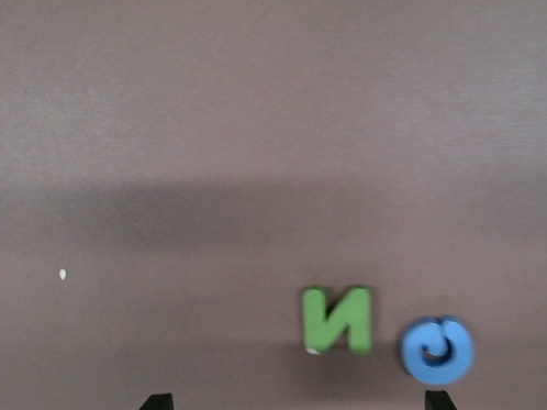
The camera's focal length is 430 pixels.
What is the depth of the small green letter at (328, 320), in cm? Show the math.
Real size: about 3.0 cm
Edge pixels: (303, 320), (370, 320)
Size in the image = 370 - 303 = 67 px
Distance from the camera = focal length * real size / size in the image = 430 * 3.0 / 67 = 19.3 cm
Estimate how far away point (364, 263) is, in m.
0.195
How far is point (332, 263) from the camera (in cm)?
19.5
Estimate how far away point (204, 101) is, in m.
0.183
